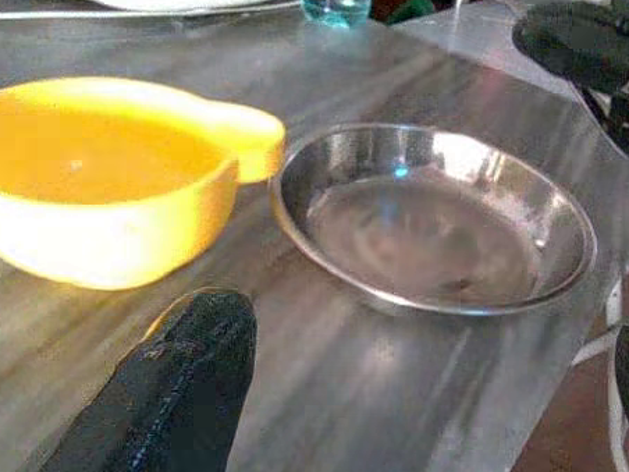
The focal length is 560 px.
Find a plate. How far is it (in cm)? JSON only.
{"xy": [535, 190], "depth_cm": 32.4}
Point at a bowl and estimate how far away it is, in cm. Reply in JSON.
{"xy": [88, 169], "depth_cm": 25.0}
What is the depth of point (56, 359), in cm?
20.6
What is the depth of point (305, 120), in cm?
38.9
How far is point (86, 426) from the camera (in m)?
0.065
